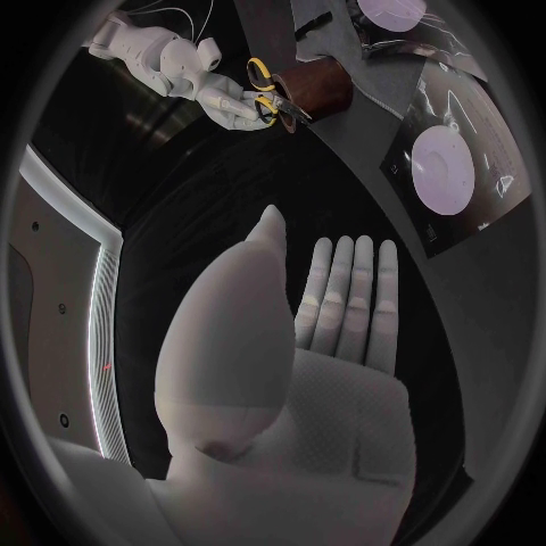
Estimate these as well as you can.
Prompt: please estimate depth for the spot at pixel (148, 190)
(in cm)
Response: about 111.8 centimeters

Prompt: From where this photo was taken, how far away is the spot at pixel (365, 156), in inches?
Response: about 8.5 inches

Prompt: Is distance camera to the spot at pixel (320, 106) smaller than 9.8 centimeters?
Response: no

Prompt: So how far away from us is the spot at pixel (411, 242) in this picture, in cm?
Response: about 19.0 centimeters

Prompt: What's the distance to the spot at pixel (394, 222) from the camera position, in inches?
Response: about 8.5 inches

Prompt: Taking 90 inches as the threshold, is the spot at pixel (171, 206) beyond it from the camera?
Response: no

